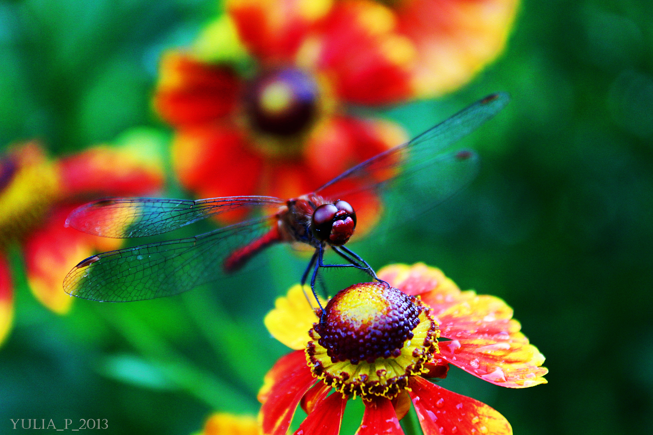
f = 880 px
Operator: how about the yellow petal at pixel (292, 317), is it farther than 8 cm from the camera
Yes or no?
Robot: Yes
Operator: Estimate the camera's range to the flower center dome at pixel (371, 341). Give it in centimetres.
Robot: 9.6 cm
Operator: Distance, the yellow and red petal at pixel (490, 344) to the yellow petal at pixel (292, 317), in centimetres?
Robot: 2.5 cm
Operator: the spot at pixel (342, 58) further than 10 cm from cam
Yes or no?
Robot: Yes
